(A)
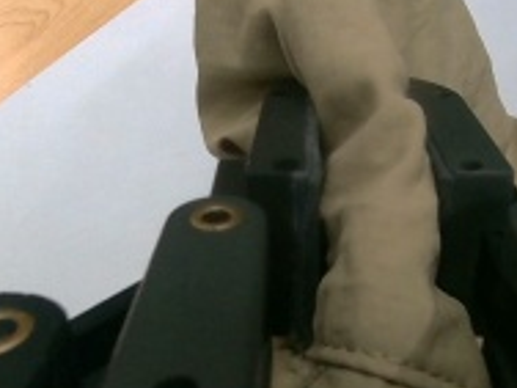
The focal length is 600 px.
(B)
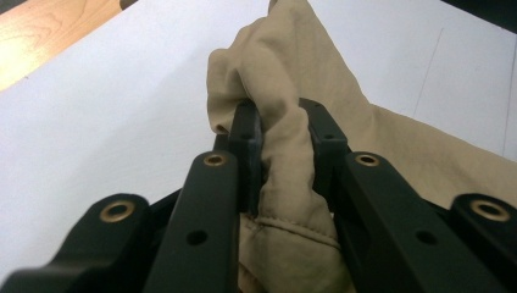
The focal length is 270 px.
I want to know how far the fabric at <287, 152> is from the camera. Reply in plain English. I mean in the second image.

It's about 9.0 cm away.

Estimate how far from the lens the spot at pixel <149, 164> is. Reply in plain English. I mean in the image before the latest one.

I'd estimate 31.9 cm.

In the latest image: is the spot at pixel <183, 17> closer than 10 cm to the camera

Nope

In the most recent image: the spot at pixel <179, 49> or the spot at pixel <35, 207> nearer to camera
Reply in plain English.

The spot at pixel <35, 207>, it seems.

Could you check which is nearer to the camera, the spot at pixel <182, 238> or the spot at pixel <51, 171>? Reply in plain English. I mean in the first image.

The spot at pixel <182, 238> is nearer the lens.

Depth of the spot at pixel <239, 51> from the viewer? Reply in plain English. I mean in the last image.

Looks like 12.2 cm.

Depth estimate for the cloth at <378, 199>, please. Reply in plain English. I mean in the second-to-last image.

Roughly 8.9 cm from the viewpoint.

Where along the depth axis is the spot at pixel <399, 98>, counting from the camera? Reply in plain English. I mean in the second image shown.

It's roughly 26.9 cm from the lens.

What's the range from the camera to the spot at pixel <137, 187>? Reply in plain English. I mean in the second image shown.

The camera is 18.8 cm from the spot at pixel <137, 187>.

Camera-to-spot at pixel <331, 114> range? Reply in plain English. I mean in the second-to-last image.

I'd say 10.3 cm.

